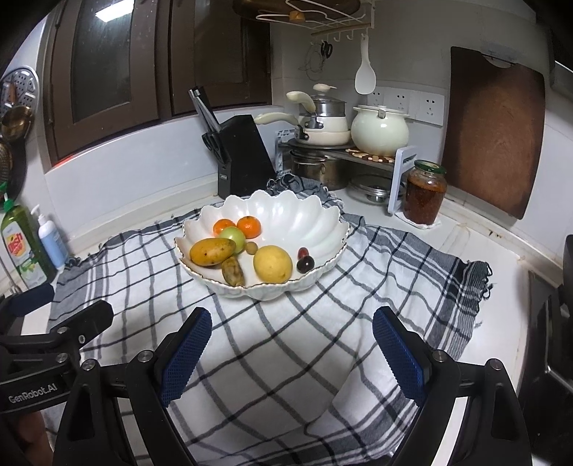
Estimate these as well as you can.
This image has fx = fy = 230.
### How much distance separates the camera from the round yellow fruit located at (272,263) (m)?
0.30

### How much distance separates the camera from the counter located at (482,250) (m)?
0.39

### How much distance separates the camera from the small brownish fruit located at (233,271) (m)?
0.31

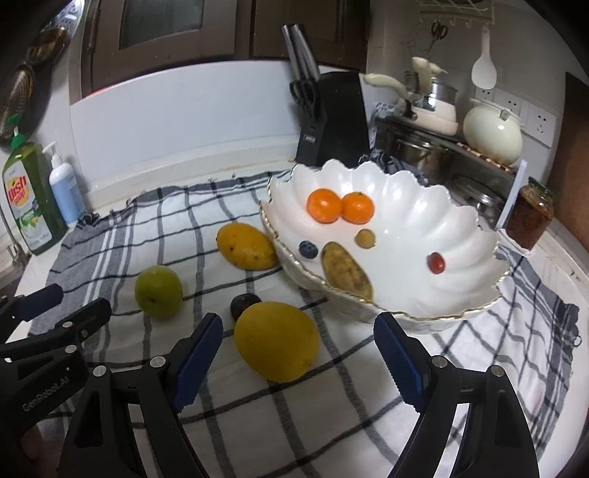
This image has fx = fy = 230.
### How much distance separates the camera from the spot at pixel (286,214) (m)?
0.26

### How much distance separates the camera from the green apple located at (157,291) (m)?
0.16

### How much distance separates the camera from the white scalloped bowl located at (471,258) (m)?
0.22

